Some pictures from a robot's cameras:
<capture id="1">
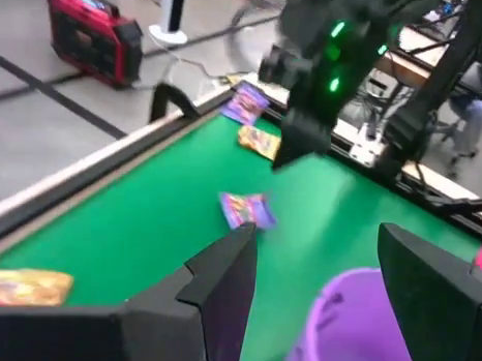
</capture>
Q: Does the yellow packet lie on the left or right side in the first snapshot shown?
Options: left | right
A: left
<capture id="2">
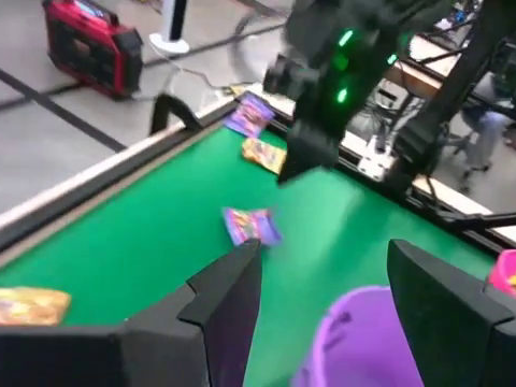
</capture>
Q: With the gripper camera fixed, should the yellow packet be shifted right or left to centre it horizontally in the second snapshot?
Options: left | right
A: right
